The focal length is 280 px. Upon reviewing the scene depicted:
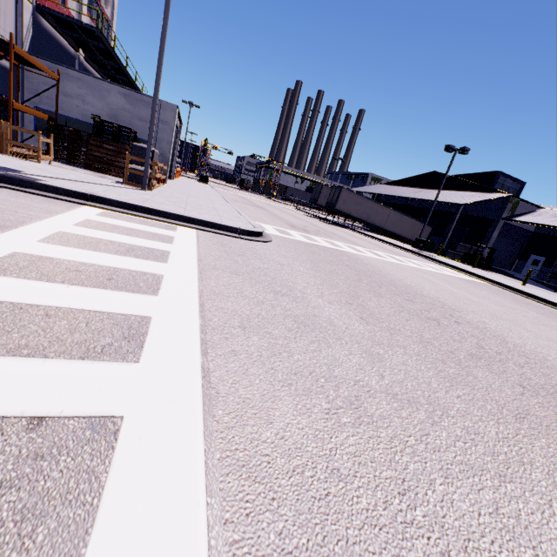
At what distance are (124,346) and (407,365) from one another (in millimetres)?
3351

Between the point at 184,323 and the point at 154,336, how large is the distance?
17.0 inches

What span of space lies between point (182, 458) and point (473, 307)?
957cm

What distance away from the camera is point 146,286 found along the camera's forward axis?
379 cm

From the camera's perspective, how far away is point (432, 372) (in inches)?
145

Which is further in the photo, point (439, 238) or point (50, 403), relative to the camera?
point (439, 238)

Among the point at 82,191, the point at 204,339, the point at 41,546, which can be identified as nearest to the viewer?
the point at 41,546

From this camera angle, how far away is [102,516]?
1.32 m

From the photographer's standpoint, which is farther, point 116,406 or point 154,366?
point 154,366

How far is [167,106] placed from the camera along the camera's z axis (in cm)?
1770

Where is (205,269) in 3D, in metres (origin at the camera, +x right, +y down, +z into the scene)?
(-1.35, -0.17, 5.16)

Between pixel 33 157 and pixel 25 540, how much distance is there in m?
17.1

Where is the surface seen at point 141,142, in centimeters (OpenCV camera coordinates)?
(-899, -893, 1827)

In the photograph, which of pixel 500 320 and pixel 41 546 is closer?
pixel 41 546

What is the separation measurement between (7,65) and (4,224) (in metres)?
17.2

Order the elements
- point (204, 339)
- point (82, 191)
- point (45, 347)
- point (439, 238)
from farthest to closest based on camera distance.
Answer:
1. point (439, 238)
2. point (82, 191)
3. point (204, 339)
4. point (45, 347)

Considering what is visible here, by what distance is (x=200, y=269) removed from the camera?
5074 mm

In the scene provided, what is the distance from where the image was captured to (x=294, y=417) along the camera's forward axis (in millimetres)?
2256

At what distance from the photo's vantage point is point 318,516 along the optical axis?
1.58 metres

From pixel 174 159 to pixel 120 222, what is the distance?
72.6 feet

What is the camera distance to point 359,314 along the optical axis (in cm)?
507

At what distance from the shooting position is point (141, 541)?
127 cm

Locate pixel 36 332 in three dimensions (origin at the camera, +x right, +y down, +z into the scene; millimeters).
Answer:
(-2064, 463, 2371)
